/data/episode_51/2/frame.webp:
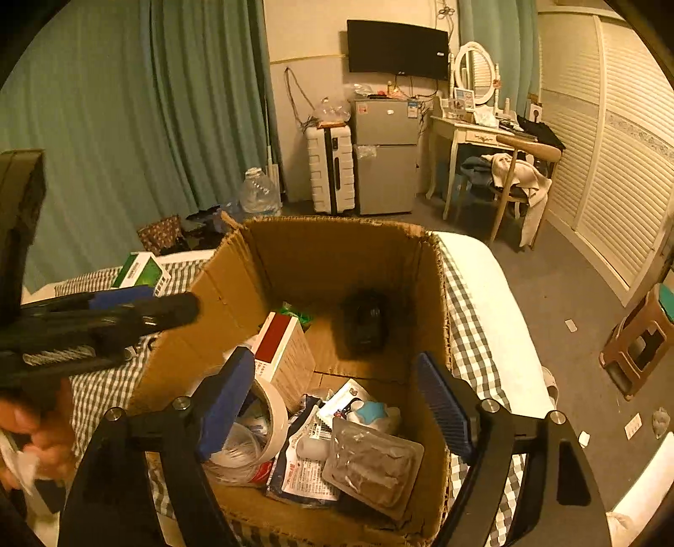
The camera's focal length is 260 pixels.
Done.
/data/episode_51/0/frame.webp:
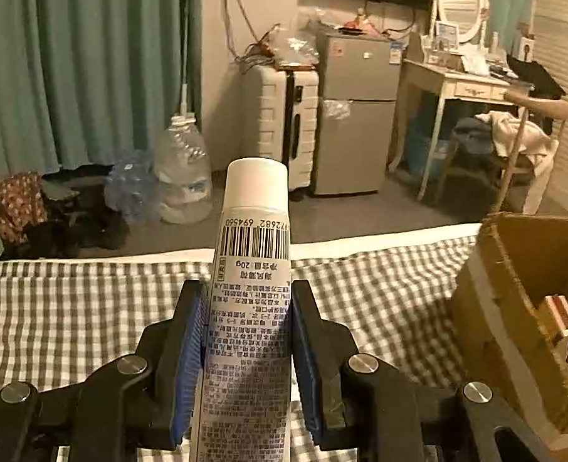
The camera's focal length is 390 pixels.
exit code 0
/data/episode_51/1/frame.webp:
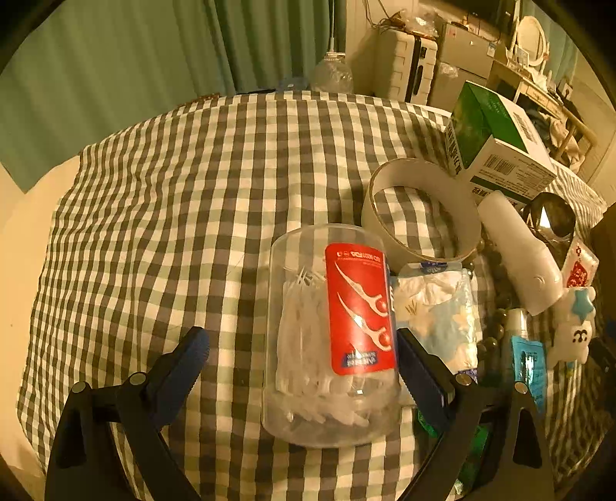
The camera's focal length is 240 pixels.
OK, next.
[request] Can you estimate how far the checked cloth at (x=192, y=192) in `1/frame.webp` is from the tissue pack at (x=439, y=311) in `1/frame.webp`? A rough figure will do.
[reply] 7 in.
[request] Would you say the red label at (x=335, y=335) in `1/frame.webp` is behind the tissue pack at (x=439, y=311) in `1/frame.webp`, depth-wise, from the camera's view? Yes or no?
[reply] No.
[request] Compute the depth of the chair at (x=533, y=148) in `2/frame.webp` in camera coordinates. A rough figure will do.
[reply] 34 in.
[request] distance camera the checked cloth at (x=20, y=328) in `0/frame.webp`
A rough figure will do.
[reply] 15 in.
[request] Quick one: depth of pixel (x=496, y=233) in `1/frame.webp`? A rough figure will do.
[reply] 5 in.
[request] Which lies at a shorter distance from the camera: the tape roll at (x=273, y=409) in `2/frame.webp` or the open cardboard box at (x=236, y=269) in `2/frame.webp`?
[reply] The tape roll.
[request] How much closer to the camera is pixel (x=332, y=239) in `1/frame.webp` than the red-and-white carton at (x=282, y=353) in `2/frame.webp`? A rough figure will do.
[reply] 5 in.
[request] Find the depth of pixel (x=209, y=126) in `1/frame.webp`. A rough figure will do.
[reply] 8 in.
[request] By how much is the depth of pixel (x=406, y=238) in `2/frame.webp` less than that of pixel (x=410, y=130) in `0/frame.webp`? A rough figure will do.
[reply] 72 in.
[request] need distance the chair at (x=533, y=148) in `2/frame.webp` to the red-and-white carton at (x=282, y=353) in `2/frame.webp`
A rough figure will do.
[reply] 54 in.
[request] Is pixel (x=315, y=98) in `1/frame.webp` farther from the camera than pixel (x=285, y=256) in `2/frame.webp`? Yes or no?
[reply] No.
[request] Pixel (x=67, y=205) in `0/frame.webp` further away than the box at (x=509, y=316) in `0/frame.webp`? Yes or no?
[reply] Yes.
